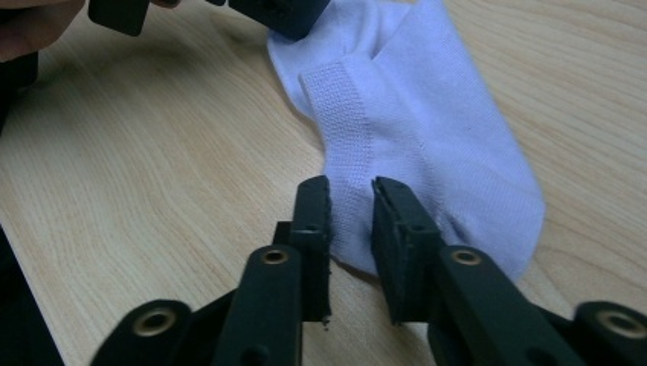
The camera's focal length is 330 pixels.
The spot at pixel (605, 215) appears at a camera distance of 0.109 m.
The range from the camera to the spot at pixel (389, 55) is 0.134 m.
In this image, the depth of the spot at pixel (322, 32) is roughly 0.151 m.
